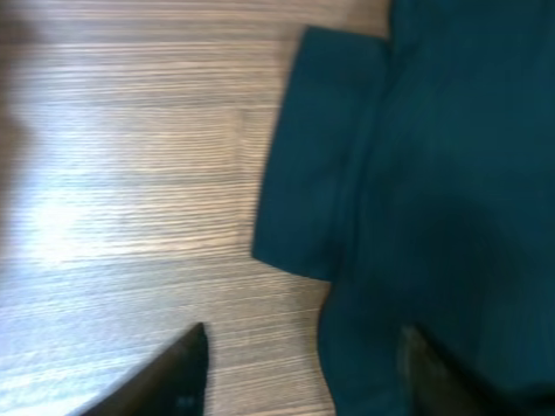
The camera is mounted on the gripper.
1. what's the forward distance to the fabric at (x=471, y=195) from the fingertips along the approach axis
I'd say 19.2cm.
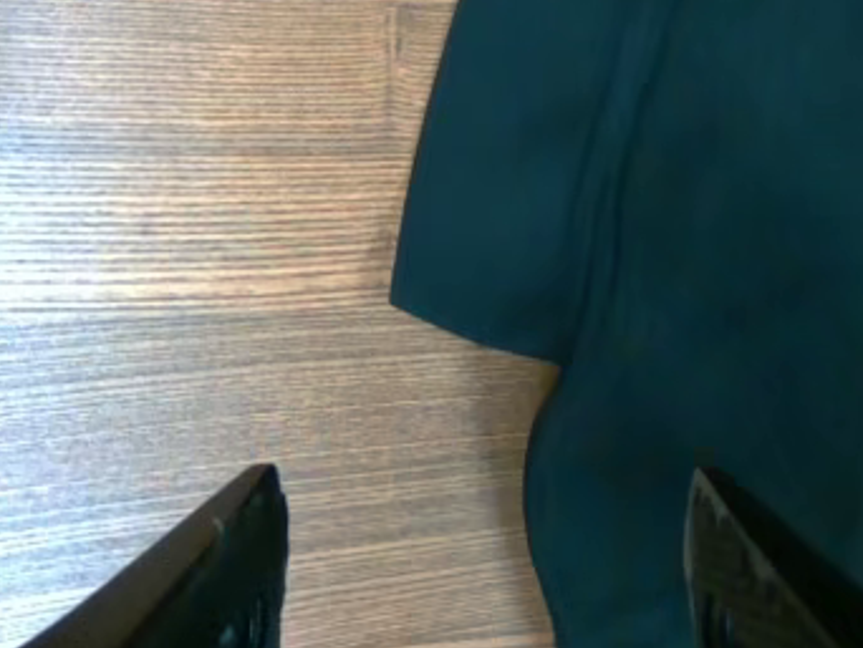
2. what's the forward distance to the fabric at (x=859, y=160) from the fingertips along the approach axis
I'd say 20.6cm.
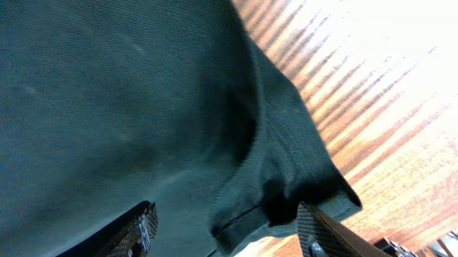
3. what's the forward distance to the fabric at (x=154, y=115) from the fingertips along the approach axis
I'd say 2.5cm.
